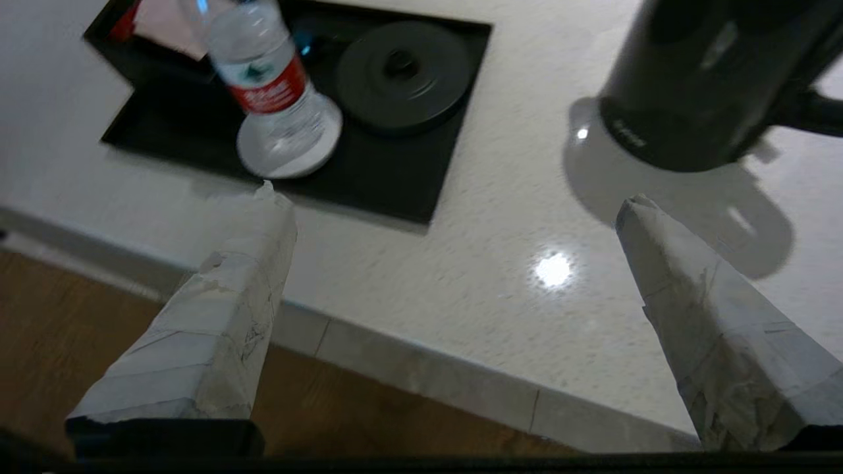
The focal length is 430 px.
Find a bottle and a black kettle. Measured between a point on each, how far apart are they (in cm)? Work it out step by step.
Bottle: at (238, 27), depth: about 27.8 cm
Black kettle: at (721, 63), depth: about 26.8 cm
Gap in the image plane: about 31.4 cm
Depth gap = 27.8 - 26.8 = 1.0 cm
Distance = sqrt(gap in the image plane^2 + depth gap^2) = sqrt(31.4^2 + 1.0^2) = 31.4 cm
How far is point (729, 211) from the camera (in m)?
0.353
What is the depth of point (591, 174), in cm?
37.8
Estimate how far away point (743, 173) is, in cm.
36.5
